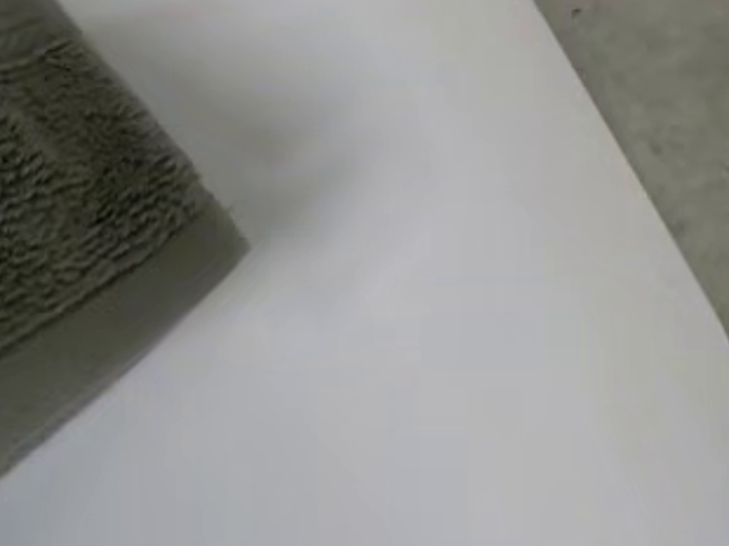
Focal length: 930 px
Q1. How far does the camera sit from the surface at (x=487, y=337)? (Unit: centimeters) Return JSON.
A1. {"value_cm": 33.9}

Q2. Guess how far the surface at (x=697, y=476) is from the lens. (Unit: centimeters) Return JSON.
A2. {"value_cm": 45.3}

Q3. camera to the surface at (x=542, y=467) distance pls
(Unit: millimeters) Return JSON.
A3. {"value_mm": 335}

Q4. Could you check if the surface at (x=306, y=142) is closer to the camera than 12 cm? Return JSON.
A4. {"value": false}

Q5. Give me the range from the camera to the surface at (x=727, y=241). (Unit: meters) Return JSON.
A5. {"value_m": 0.558}

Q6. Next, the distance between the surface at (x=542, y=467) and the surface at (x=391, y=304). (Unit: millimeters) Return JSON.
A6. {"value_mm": 88}

